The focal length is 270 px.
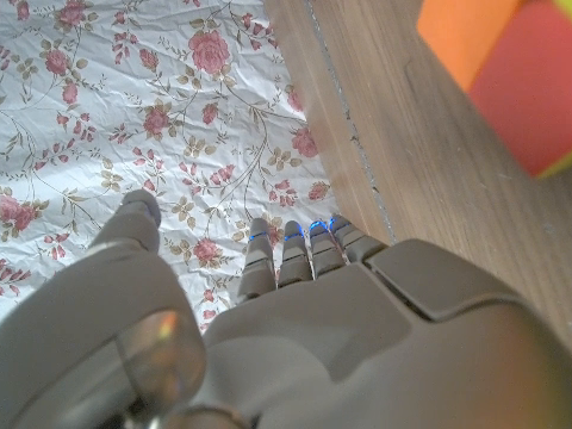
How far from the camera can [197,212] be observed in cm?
56.0

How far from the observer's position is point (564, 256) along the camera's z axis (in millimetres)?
117

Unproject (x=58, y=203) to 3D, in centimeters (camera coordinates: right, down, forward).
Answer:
(-49.8, -2.2, 57.2)

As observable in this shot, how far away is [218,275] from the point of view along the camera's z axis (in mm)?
542

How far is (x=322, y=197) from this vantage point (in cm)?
57.1

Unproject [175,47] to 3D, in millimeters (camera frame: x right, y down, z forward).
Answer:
(-234, -325, 565)

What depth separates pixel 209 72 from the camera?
57.0 centimetres

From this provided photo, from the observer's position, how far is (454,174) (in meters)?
0.17

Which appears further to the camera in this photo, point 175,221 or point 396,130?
point 175,221

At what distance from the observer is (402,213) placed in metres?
0.26

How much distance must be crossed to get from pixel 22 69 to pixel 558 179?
2.813ft

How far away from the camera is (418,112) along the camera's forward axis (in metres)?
0.18

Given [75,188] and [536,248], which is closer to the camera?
[536,248]

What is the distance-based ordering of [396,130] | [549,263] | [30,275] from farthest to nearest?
[30,275], [396,130], [549,263]

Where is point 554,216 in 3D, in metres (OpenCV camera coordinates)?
(0.112, 0.001, 0.114)

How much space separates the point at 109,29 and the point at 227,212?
1.430 feet

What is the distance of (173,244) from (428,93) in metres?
0.52

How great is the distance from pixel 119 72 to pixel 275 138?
359mm

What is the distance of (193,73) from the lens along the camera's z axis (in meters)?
0.57

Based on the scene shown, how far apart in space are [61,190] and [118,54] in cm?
29.6

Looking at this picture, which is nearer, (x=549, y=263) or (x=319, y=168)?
(x=549, y=263)

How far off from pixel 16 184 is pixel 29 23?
0.32 meters

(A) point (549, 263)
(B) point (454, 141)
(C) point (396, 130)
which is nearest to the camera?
(A) point (549, 263)
